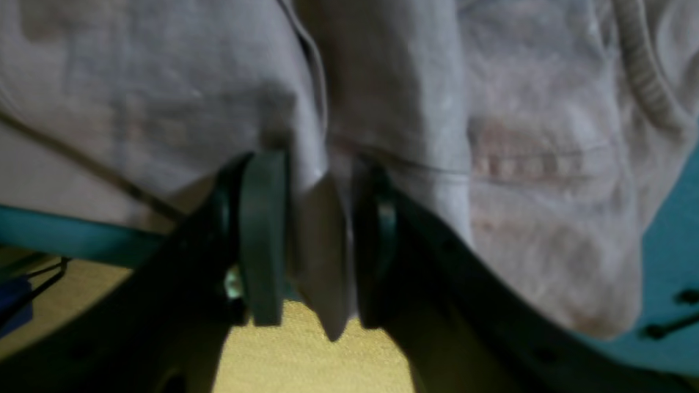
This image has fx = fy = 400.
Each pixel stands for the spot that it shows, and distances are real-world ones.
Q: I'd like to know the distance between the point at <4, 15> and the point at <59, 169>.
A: 56 mm.
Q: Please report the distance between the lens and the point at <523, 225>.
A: 131 mm.
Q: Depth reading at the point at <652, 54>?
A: 134 mm.
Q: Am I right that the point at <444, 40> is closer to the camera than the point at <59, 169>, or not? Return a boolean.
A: True
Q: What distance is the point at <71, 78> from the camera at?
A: 117 mm.
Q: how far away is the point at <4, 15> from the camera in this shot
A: 114 mm.
